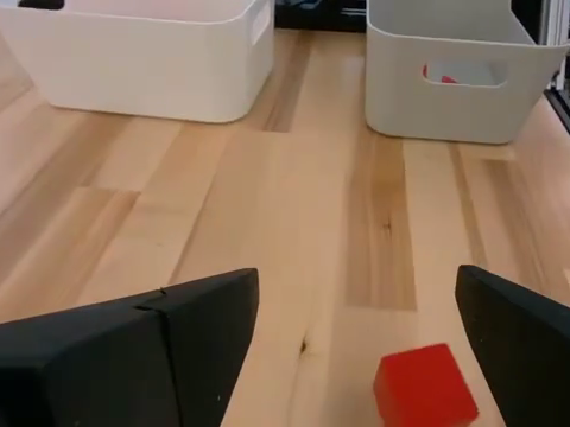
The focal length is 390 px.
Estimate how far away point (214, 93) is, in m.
0.288
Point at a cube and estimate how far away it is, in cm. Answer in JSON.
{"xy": [425, 386], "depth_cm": 14.6}
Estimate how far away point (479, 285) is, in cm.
9.2
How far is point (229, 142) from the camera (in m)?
0.302
